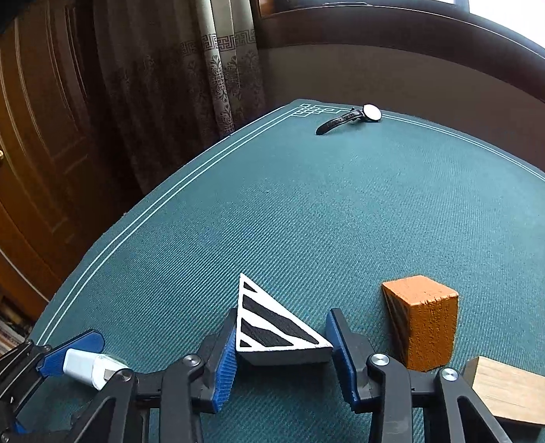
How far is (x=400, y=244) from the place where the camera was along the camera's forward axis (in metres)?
0.154

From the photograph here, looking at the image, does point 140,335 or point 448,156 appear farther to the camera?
point 448,156

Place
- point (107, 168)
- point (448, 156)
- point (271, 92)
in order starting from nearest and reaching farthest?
point (448, 156)
point (271, 92)
point (107, 168)

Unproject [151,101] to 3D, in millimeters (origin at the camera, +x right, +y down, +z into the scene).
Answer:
(-409, -415, 667)

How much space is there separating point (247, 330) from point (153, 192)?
239 mm

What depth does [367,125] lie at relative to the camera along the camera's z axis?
0.313 meters

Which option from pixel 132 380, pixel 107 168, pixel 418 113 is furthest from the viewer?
pixel 107 168

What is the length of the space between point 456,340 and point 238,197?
0.687ft

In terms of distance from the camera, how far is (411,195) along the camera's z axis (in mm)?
190

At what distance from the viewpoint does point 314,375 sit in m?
0.104

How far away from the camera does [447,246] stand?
14.4 centimetres

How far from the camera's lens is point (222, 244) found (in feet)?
0.602

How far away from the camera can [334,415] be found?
0.281ft

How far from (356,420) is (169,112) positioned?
86.6 centimetres

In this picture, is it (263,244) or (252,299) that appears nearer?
(252,299)

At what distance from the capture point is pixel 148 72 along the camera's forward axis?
593mm

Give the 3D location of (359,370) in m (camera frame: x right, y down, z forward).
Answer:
(0.029, 0.050, 0.066)

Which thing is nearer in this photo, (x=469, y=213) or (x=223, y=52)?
(x=469, y=213)

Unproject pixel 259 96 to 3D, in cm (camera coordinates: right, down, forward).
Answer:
(-4.5, -39.4, 68.4)

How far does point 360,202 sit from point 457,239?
0.287ft

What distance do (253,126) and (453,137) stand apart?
318mm

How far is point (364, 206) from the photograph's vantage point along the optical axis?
188mm

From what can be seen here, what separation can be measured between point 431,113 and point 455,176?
1.137 feet
